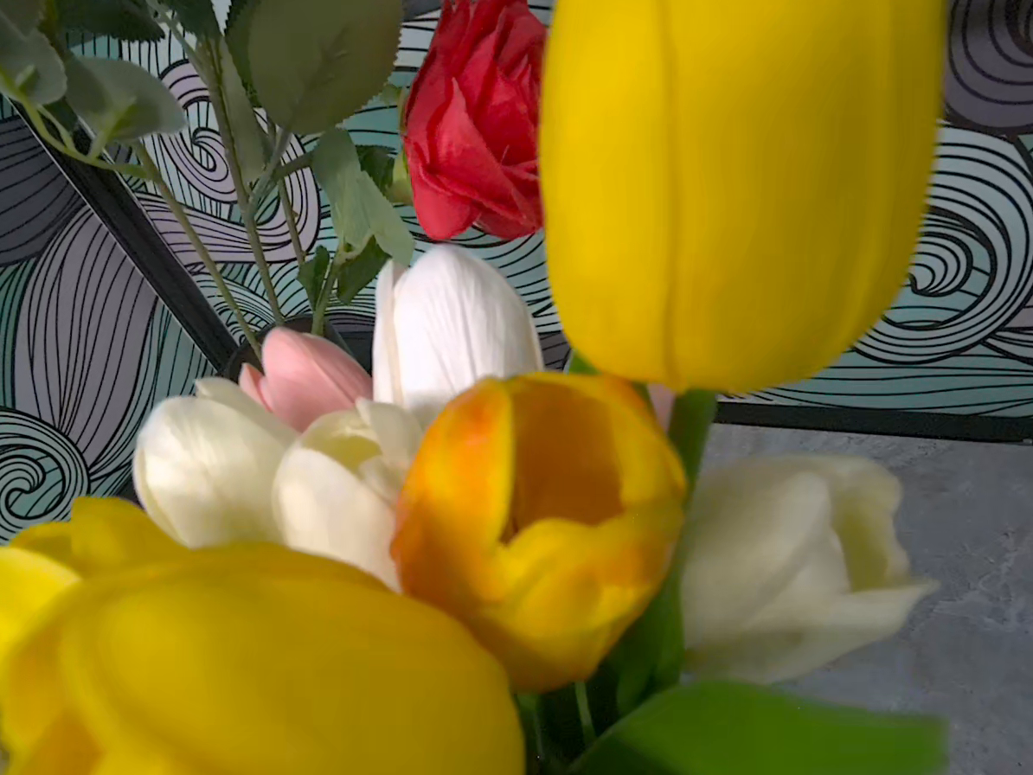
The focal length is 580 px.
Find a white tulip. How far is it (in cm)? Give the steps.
Location: (454, 323)
Edge pixels: (373, 359), (515, 293)
Apparent size = √((515 − 373)² + (359 − 293)²) = 157 px
True size ≈ 3.0 cm
Depth = focal length × true size / apparent size = 580 × 3.0 / 157 = 11.1 cm
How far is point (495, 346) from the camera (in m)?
0.104
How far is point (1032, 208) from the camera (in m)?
0.347
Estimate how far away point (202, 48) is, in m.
0.190
